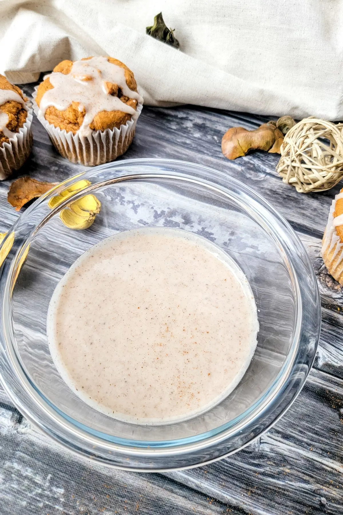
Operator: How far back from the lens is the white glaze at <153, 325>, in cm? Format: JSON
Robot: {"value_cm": 43.0}
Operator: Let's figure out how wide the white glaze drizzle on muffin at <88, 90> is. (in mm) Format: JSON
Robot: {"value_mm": 64}
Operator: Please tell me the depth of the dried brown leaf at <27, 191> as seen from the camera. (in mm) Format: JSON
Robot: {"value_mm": 490}
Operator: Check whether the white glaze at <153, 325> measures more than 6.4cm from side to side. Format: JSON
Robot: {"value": true}
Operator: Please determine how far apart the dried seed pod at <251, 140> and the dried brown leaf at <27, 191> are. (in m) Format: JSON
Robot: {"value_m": 0.165}
